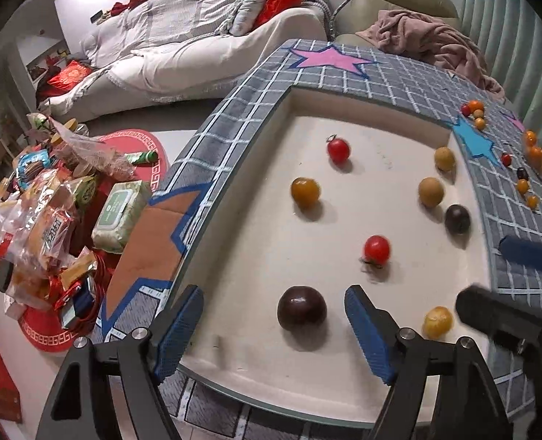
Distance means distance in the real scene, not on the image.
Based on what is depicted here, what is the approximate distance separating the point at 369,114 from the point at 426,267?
0.182m

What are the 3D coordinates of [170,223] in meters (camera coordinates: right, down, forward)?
(-0.084, 0.002, 0.176)

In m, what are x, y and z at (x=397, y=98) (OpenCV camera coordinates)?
(0.201, -0.198, 0.283)

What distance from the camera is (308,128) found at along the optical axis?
9.15 inches

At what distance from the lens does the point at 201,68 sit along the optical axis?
2.910 ft

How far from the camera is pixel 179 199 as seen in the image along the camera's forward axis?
0.187m

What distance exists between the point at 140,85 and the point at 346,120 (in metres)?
1.357

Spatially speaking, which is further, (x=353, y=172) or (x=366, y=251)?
(x=353, y=172)

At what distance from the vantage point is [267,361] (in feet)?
0.389

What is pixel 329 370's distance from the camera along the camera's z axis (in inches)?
4.41

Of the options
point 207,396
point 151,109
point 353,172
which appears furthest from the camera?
point 151,109

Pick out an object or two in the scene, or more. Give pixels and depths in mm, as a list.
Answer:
- white tray (256, 270): 152 mm
- sofa (198, 44): 862 mm
- dark purple fruit (301, 308): 116 mm

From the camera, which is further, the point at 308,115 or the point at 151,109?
the point at 151,109

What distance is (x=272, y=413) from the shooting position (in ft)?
0.322

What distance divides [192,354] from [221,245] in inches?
3.09

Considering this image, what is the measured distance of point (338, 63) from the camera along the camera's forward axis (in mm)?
367

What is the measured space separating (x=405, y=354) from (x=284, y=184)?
0.158 meters

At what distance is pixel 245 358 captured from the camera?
121 mm
